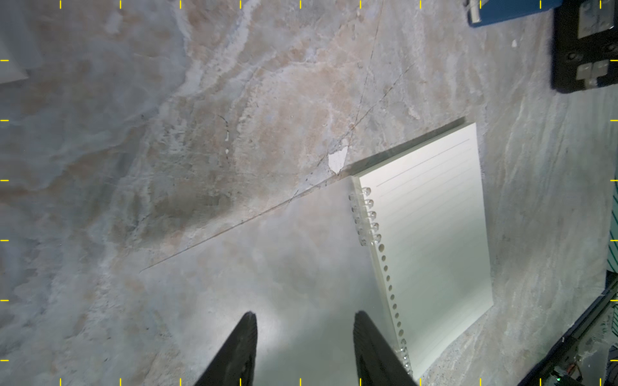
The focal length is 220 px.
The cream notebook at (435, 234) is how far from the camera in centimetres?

roughly 21.1 centimeters

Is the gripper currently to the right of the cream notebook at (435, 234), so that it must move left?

no

